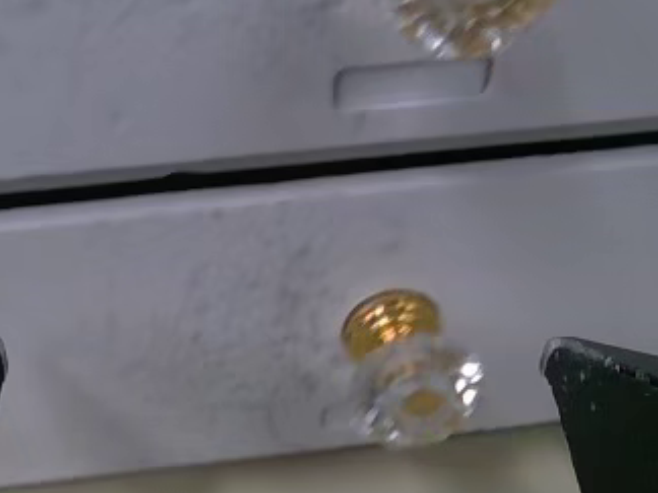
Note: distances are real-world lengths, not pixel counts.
The estimated distance from the spot at pixel (478, 274) to the spot at pixel (399, 138) is 1 inch.
The estimated distance from the spot at pixel (130, 1) to the spot at pixel (258, 435) is 3 inches.
The estimated distance from the spot at pixel (5, 45) to the spot at pixel (35, 372) is 2 inches.
The camera is separated from the spot at pixel (130, 1) by 4 inches.
The spot at pixel (258, 435) appears at a camera distance of 5 inches.
The depth of the spot at pixel (498, 189) is 4 inches.
